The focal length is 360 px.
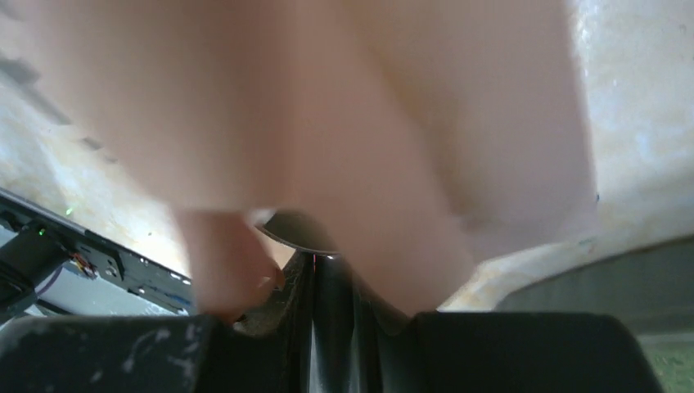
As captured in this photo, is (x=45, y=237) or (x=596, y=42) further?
(x=45, y=237)

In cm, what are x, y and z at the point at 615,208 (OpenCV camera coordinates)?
(15.0, 0.5, 19.6)

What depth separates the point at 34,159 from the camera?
0.367 meters

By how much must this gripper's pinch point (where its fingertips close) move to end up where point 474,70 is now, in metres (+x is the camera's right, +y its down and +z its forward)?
(0.062, -0.079, 0.013)

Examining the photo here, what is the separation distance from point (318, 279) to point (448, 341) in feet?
0.279

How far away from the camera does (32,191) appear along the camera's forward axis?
1.391 ft

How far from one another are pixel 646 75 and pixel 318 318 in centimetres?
17.0

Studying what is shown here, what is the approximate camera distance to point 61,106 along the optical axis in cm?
28.5

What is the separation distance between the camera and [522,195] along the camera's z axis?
0.672 ft

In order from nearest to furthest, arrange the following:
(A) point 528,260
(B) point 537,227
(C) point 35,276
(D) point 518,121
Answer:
(D) point 518,121 → (B) point 537,227 → (A) point 528,260 → (C) point 35,276

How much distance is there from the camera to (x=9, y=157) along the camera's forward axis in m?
0.382

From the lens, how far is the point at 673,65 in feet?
0.476

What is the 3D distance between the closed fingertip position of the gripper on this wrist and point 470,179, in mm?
94

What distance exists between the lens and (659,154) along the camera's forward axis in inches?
6.69

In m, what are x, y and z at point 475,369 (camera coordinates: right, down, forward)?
(0.011, 0.015, 0.030)

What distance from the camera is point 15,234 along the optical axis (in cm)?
47.2

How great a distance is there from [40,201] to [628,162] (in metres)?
0.581

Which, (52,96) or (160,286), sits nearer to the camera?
(52,96)

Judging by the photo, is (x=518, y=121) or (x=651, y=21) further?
(x=518, y=121)

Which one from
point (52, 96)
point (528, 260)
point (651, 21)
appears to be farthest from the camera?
point (52, 96)

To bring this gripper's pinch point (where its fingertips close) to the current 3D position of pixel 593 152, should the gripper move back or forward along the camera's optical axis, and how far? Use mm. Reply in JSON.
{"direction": "forward", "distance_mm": 31}

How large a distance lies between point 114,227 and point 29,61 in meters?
0.208

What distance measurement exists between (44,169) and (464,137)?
0.432 metres

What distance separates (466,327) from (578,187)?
20.0 cm

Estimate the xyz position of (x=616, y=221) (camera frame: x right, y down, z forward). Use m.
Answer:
(0.155, 0.013, 0.202)

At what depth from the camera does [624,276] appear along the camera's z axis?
0.199m

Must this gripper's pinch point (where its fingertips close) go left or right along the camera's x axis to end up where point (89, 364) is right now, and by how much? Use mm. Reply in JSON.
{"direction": "left", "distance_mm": 18}
